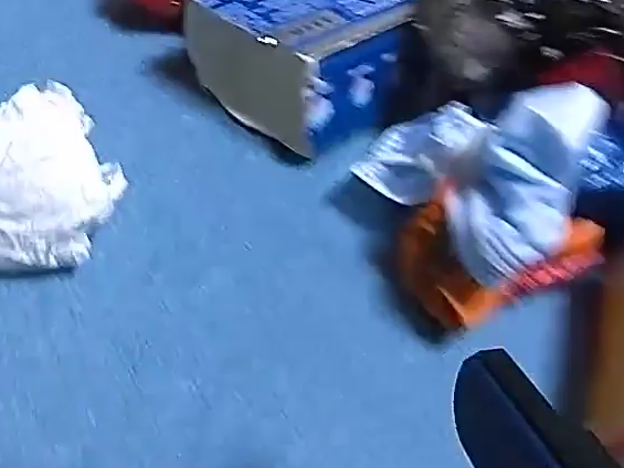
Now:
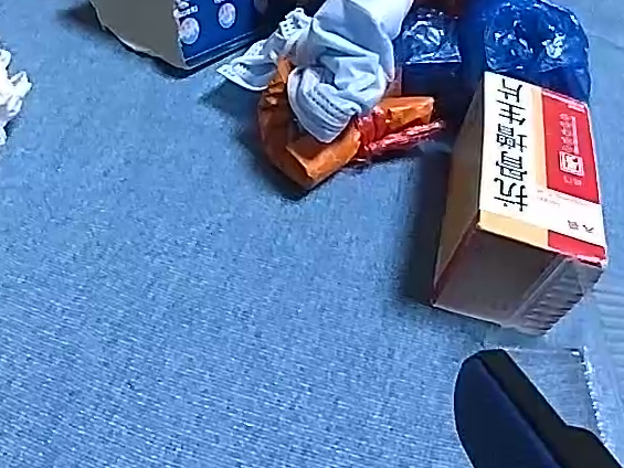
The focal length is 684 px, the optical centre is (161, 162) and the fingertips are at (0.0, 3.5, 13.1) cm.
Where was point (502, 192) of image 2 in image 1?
out of view
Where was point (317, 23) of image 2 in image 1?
[493, 136]
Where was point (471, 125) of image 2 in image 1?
out of view
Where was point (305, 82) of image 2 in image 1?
[472, 211]
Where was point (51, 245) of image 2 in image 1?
[143, 398]
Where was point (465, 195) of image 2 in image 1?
out of view
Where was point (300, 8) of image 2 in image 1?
[459, 100]
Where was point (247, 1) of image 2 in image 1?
[385, 75]
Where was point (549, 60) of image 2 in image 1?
out of view
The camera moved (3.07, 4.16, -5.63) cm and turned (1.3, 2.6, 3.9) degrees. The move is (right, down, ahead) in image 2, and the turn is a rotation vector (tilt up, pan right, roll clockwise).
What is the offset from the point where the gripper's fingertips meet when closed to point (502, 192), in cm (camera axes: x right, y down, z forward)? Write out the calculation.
Same point in image 1: out of view, so can't triangulate
Estimated depth ~ 19.6 cm
Right of the camera ~ 10.7 cm
Down from the camera ~ 1.0 cm
Offset = (right, down, depth) - fingertips = (10.7, 1.0, 19.6) - (0.0, 3.5, 13.1) = (10.7, -2.5, 6.5) cm
Between the fingers? no
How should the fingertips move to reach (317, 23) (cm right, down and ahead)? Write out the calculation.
Same point in image 1: (493, 136)
Lens distortion: too large to triangulate
Estimated depth ~ 24.1 cm
Right of the camera ~ 5.7 cm
Down from the camera ~ -5.0 cm
Offset = (right, down, depth) - fingertips = (5.7, -5.0, 24.1) - (0.0, 3.5, 13.1) = (5.7, -8.5, 11.0) cm
Between the fingers? no
